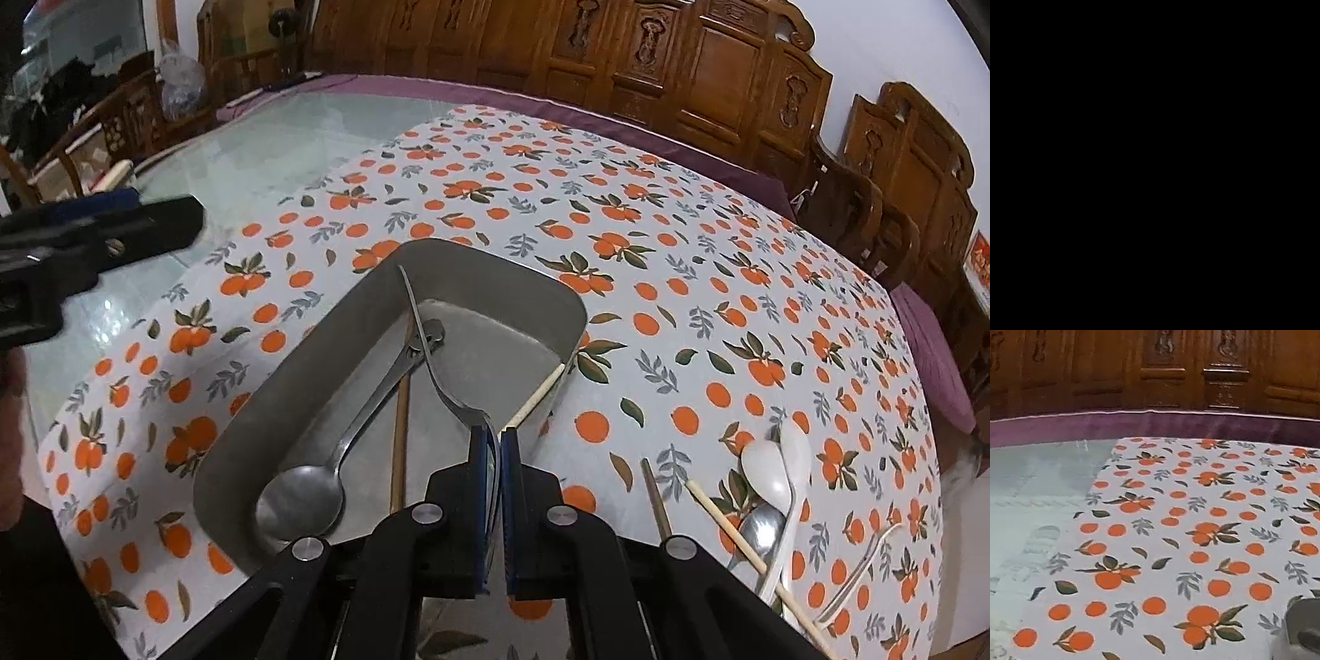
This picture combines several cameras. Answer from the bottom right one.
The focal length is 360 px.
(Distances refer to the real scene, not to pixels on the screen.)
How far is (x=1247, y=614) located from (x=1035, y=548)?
9.85 inches

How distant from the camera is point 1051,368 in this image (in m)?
1.305

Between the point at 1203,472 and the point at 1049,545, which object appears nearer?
the point at 1049,545

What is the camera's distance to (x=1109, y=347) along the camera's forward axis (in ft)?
4.107

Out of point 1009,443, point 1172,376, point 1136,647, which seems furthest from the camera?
point 1172,376

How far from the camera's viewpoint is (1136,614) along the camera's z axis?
299mm

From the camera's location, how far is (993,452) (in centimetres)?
70.0

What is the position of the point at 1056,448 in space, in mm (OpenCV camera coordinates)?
(-189, -94, 670)

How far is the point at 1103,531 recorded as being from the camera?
41.6 cm

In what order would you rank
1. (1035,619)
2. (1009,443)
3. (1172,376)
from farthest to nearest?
1. (1172,376)
2. (1009,443)
3. (1035,619)

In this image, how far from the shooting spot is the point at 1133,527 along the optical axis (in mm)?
419

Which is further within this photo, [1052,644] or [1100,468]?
[1100,468]

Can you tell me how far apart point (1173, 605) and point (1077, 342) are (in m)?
1.223

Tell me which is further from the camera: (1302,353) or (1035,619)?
(1302,353)

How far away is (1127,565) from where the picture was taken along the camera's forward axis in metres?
0.359

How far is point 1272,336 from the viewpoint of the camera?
3.761 feet

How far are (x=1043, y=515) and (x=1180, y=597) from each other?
0.238 metres

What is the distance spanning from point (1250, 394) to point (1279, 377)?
12.1 centimetres

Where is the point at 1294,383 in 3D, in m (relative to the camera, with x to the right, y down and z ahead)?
(0.473, -0.418, 1.170)

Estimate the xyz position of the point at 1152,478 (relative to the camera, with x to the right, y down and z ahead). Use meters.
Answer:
(-0.004, -0.025, 0.528)

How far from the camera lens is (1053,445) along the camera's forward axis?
689mm

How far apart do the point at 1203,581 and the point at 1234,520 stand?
11.7 centimetres

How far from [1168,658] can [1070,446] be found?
1.629 feet
